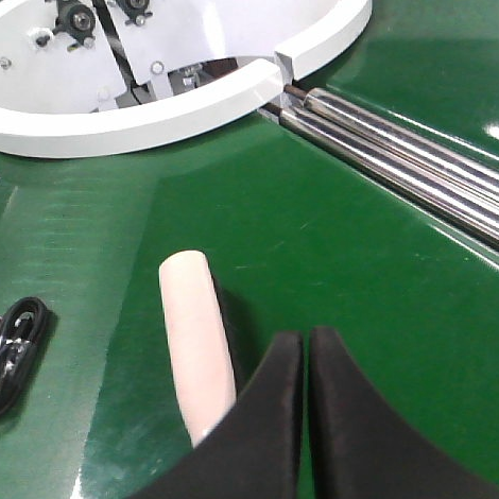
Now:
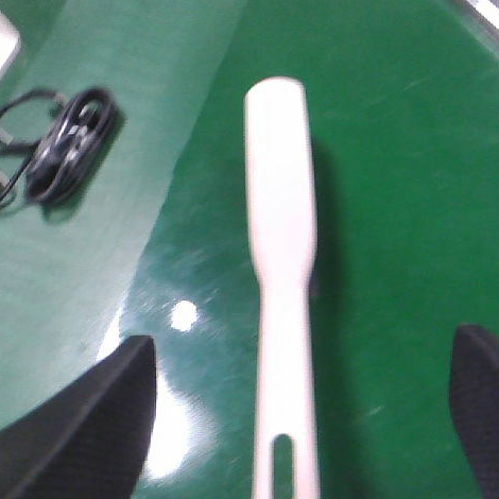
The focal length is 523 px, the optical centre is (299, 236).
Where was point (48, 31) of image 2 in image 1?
out of view
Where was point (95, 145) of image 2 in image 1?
[31, 351]
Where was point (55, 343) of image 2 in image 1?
out of view
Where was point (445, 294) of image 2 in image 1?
hidden
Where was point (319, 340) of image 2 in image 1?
hidden
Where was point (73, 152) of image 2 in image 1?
[11, 362]
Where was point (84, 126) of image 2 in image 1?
[19, 335]
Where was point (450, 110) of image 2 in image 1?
[340, 238]
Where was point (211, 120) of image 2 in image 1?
[136, 300]
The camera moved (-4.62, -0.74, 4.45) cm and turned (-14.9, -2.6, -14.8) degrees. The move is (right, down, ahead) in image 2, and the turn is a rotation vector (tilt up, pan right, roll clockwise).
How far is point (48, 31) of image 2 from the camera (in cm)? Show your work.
In image 1: out of view, so can't triangulate
Estimated depth ~ 45.6 cm
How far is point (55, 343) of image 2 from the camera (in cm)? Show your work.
In image 1: out of view, so can't triangulate
Estimated depth ~ 32.3 cm
